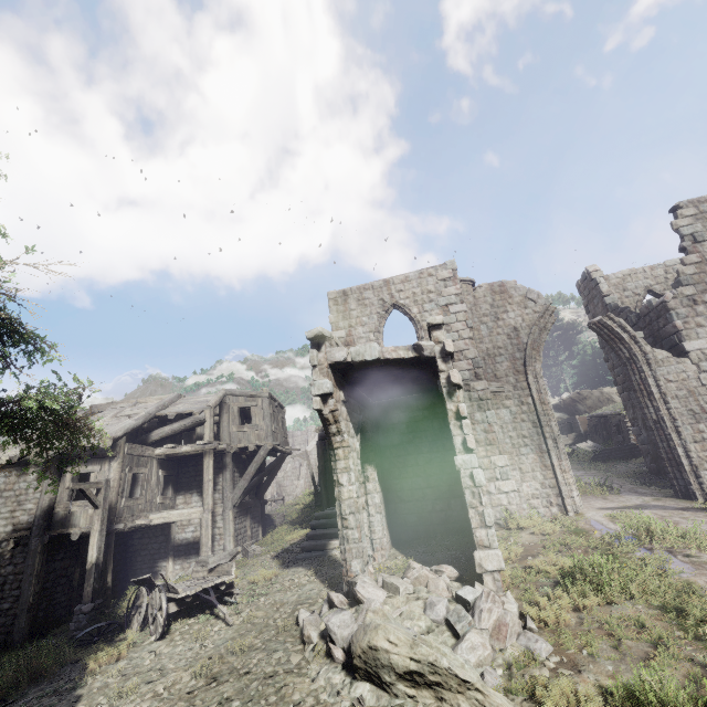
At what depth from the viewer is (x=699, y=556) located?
7.53 meters

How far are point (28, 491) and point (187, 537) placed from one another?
258 inches

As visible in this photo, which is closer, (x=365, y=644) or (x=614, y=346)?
(x=365, y=644)

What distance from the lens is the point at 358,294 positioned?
54.1 feet

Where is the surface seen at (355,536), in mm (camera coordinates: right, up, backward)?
(41, -4570, -8836)

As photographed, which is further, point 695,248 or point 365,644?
point 695,248

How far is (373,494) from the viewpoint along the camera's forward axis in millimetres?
11766

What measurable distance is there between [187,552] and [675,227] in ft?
82.5

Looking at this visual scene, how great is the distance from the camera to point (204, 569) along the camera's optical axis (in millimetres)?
11336

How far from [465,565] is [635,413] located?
44.2 feet

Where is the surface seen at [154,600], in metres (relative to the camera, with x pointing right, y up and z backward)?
(-5.21, -6.45, -9.23)

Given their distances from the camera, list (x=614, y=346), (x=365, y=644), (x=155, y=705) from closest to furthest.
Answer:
1. (x=365, y=644)
2. (x=155, y=705)
3. (x=614, y=346)

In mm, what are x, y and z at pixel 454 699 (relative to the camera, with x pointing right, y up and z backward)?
(1325, -4539, -4633)

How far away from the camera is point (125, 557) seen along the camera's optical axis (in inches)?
642

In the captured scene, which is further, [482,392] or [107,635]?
[482,392]

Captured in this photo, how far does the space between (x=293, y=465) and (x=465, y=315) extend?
1488 inches

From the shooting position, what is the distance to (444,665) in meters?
4.61

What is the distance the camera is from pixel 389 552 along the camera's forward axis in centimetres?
1180

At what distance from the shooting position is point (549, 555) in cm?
860

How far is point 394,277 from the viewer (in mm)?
16234

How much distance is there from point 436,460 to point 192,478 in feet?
39.7

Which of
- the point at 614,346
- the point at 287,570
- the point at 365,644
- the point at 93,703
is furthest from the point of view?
the point at 614,346

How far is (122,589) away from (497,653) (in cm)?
1738
